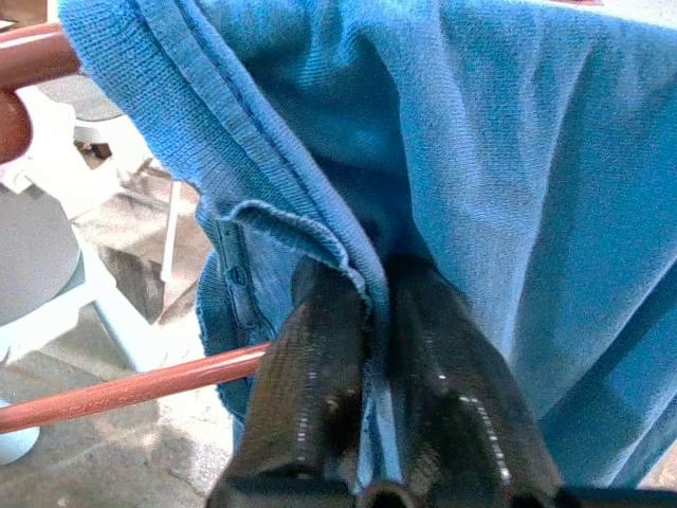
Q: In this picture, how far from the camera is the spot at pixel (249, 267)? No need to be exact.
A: Somewhere near 11 centimetres.
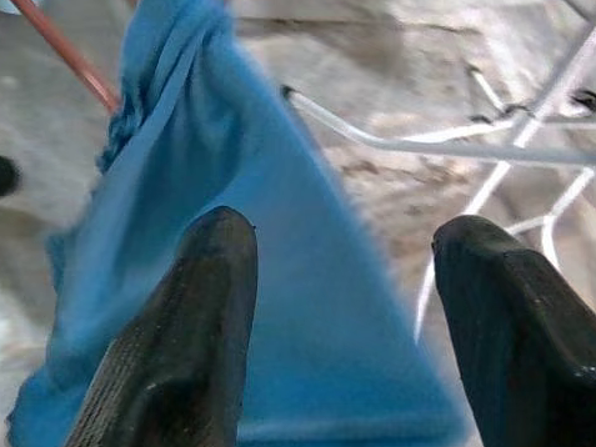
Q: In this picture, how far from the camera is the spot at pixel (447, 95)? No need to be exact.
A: Somewhere near 120 centimetres.
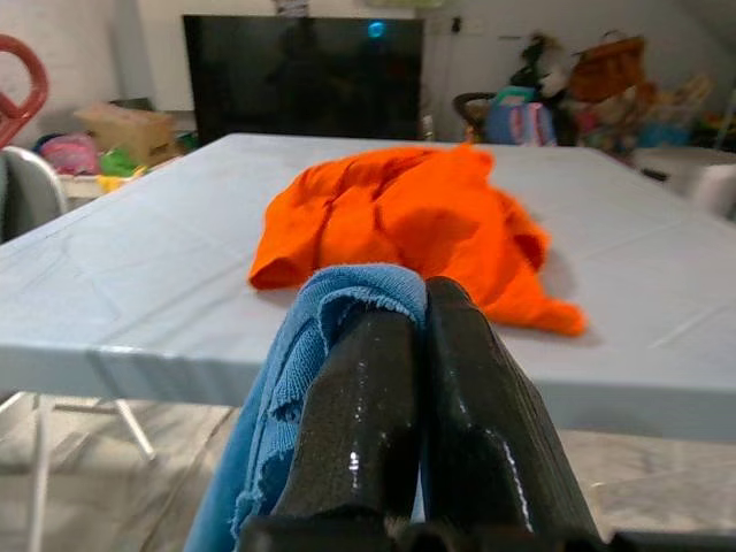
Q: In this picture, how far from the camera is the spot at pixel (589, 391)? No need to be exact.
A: Somewhere near 29 centimetres.
